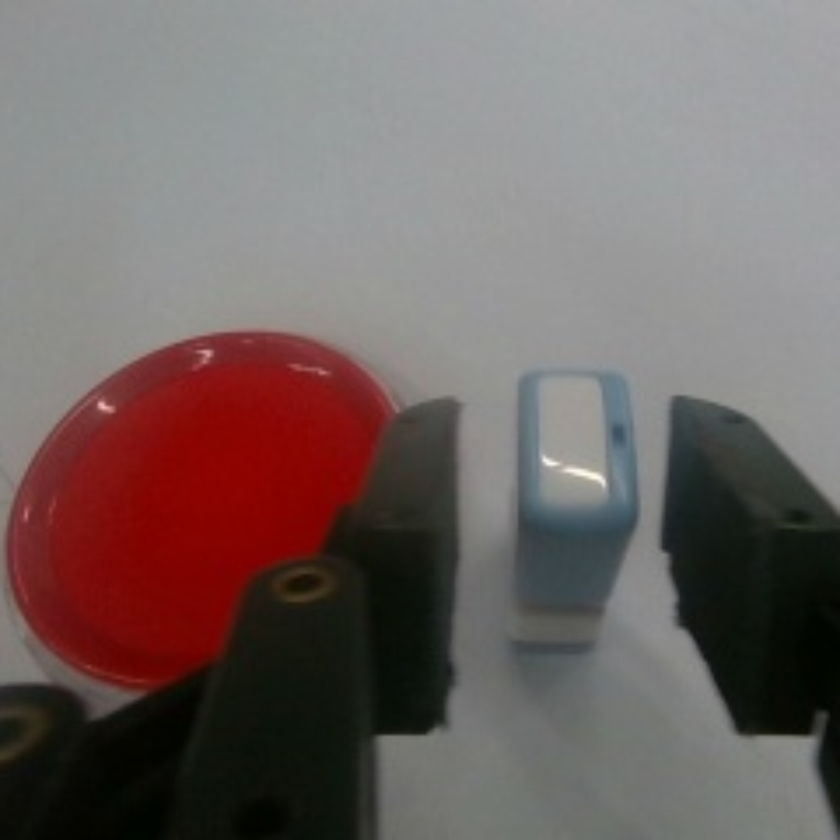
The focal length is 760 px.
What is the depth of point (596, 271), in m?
0.190
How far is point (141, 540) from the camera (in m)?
0.141
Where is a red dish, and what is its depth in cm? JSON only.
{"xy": [194, 474], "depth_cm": 14.9}
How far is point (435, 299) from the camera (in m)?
0.187
